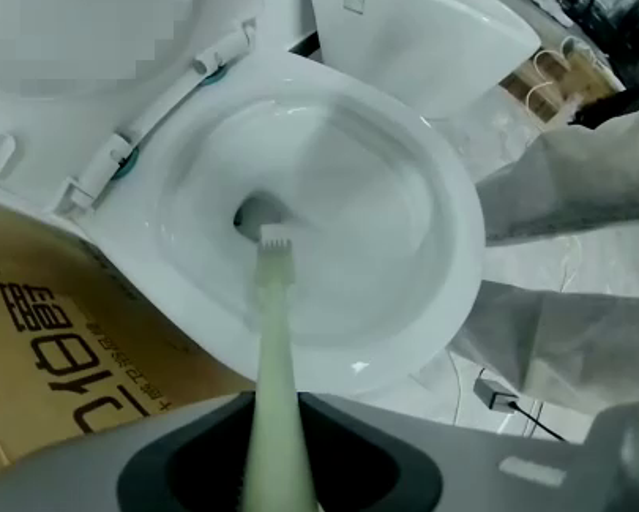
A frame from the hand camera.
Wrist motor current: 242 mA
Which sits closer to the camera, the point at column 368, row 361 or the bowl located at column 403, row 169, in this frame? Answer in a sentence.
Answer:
That would be the point at column 368, row 361.
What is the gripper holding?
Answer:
A pale green brush-like tool
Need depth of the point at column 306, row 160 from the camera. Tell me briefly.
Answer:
About 14.5 inches from the camera.
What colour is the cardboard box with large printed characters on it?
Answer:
The cardboard box is brown.
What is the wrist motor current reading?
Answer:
242 mA
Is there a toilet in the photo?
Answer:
Yes, there is a toilet in the photo.
